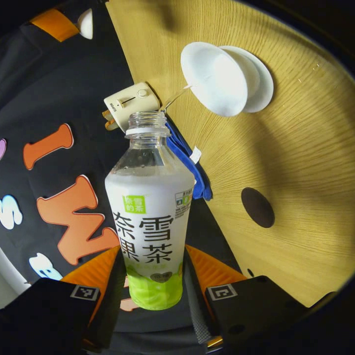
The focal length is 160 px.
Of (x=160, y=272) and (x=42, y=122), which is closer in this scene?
(x=160, y=272)

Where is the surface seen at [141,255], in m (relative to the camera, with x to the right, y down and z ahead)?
(-0.023, 0.061, 0.093)

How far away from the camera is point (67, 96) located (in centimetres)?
48.5

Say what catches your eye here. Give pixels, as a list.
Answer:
- water bottle (149, 212)
- open white teacup (214, 79)

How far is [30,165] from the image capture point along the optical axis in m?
0.474

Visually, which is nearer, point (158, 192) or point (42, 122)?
point (158, 192)

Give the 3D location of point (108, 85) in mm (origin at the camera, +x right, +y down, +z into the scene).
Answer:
(-285, -472, 542)

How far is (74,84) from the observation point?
0.473m

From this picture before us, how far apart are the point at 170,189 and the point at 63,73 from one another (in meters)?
0.814

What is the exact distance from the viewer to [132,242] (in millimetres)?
91

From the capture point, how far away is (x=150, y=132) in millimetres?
90

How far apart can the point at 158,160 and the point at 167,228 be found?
4.6cm

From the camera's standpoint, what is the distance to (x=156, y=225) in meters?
0.087

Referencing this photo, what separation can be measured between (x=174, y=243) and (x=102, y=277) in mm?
58

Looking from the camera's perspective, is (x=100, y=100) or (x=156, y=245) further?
(x=100, y=100)

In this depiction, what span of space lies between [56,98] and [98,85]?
208 mm

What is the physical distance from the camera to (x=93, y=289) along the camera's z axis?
0.194 feet

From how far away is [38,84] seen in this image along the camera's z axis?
38.4cm
